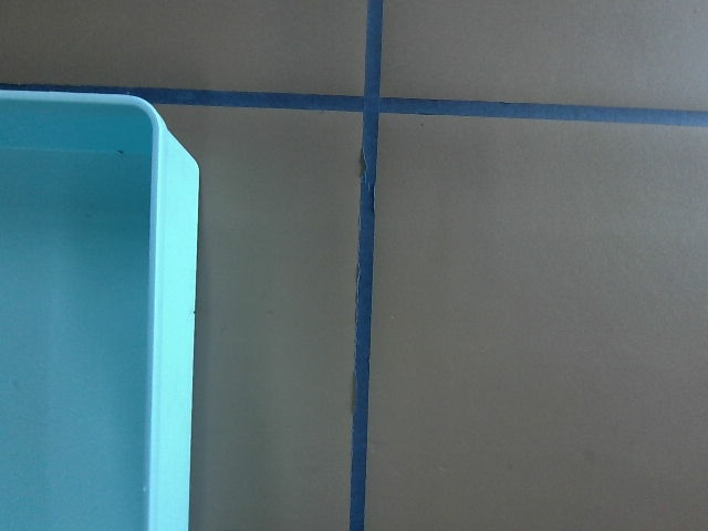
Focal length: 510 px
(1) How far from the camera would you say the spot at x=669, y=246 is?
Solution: Maybe 35.2 centimetres.
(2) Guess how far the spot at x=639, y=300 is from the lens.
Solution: Maybe 35.3 centimetres.
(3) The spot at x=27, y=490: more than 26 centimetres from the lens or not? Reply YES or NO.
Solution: YES.
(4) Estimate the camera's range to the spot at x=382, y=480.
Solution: Depth: 35.1 centimetres.
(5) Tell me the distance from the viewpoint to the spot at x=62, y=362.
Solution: I'd say 33.7 centimetres.
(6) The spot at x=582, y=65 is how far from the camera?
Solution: It's 34.5 centimetres away.
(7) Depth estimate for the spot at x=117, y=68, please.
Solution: Approximately 33.3 centimetres.
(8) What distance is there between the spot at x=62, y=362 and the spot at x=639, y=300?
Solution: It comes to 39.2 centimetres.
